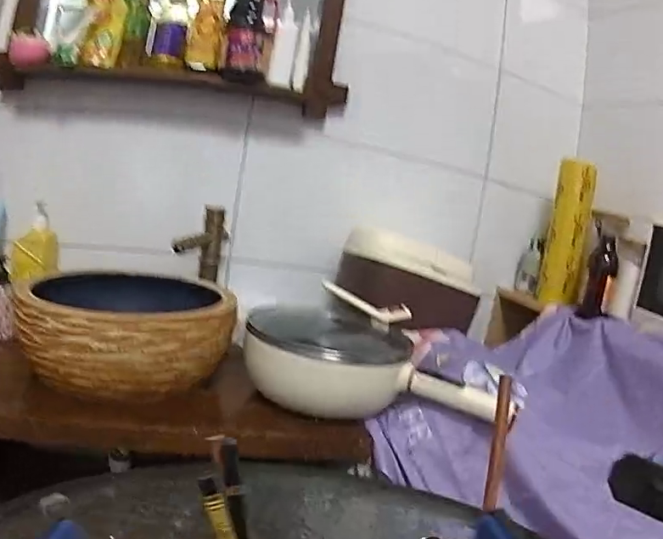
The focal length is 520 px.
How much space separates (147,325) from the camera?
68.8 centimetres

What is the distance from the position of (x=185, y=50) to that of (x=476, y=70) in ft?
2.347

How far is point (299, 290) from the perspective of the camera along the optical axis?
120.4 centimetres

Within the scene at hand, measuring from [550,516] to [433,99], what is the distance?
0.961 meters

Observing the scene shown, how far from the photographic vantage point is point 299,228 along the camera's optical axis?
3.874ft

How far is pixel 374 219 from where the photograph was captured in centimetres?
123.0

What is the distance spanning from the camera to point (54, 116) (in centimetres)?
98.3

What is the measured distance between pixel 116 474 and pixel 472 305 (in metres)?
0.787

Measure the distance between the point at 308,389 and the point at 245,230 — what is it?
49.1cm

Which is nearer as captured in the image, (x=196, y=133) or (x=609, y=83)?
(x=196, y=133)

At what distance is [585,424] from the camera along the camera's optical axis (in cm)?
84.5

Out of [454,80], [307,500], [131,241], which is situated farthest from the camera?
[454,80]

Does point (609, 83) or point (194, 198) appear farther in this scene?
point (609, 83)

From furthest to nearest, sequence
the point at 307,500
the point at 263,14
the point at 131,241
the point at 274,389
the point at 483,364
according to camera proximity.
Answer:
1. the point at 131,241
2. the point at 263,14
3. the point at 483,364
4. the point at 274,389
5. the point at 307,500

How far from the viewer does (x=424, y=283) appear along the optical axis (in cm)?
100.7

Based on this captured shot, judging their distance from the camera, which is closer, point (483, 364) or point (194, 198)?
point (483, 364)

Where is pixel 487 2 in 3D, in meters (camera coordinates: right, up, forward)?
(0.425, 0.730, 1.225)

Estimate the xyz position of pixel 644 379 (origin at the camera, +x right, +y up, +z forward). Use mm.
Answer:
(593, -174, 834)

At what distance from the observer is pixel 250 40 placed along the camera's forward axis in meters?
0.961

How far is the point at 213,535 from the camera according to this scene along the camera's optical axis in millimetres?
471

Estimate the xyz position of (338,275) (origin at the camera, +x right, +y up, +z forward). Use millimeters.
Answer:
(14, -13, 1113)

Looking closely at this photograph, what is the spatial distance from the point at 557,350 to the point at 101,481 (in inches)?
36.14

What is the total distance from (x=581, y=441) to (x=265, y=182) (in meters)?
0.829
